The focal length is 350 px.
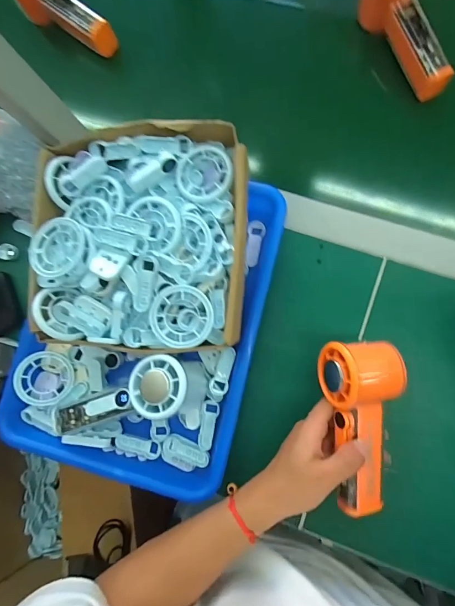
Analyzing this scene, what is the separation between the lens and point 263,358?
37.6 cm

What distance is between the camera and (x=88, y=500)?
64.4 centimetres

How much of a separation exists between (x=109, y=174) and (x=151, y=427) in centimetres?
26.5

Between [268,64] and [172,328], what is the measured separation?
75.2 cm

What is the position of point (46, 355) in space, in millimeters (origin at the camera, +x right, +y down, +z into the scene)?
(-199, 57, 401)

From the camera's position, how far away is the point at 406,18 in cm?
34.9

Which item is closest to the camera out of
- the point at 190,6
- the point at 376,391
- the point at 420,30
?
the point at 376,391

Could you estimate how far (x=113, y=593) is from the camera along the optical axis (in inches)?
11.32

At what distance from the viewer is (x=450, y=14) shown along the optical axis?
655 mm

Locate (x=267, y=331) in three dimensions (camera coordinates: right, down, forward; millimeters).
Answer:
(45, 30, 376)

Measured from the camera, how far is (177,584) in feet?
1.006

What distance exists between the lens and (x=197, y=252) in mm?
323

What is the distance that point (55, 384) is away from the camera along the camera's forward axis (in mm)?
400

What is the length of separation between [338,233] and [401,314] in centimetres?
11.4

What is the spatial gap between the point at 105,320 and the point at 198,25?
692 millimetres

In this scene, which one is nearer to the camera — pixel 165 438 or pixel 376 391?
pixel 376 391

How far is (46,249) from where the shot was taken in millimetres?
333

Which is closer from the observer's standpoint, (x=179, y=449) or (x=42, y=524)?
(x=179, y=449)

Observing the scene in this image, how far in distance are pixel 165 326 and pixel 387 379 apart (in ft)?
0.659

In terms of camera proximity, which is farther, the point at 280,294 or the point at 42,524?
the point at 42,524

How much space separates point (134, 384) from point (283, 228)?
217 mm

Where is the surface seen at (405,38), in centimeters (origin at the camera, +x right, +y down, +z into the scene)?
(19.4, -28.8, 35.6)

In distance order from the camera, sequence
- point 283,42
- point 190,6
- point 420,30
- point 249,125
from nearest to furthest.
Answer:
point 420,30 → point 190,6 → point 283,42 → point 249,125
